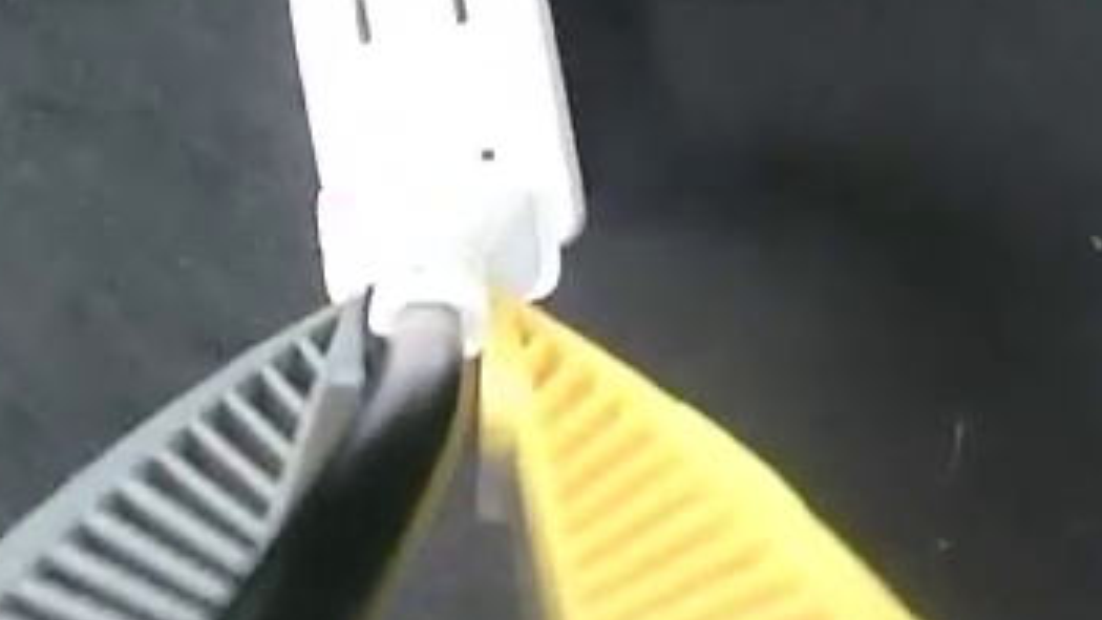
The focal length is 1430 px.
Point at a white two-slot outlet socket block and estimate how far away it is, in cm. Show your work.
Location: (429, 42)
Endpoints: (305, 82), (554, 50)
Size in pixels = √((554 - 305)² + (82 - 50)²) = 251 px
Actual size ≈ 2.9 cm
Depth = focal length · actual size / size in pixels = 1430 · 2.9 / 251 = 16.5 cm
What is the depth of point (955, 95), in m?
0.186
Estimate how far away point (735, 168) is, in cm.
19.0
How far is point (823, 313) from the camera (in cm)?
18.9
